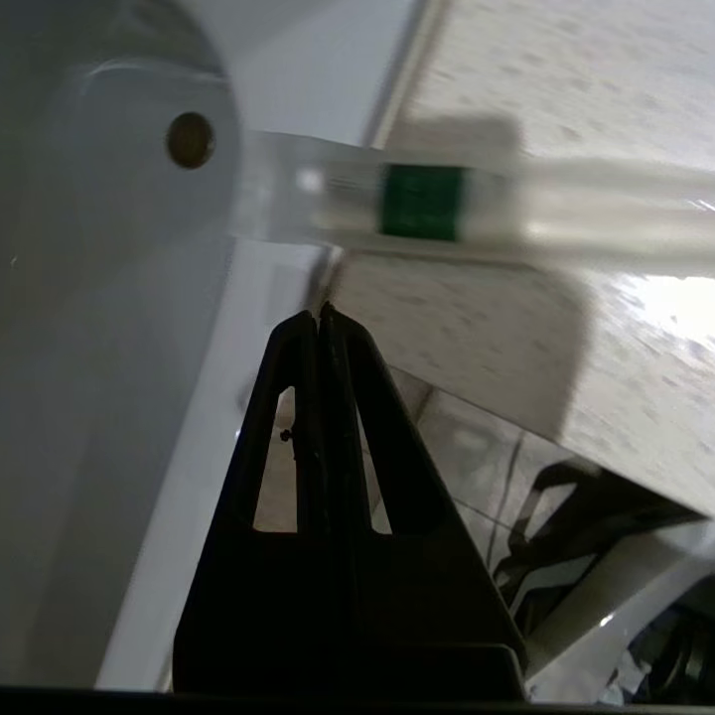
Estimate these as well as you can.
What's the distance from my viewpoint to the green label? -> about 227 millimeters
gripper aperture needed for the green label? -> about 27 millimeters
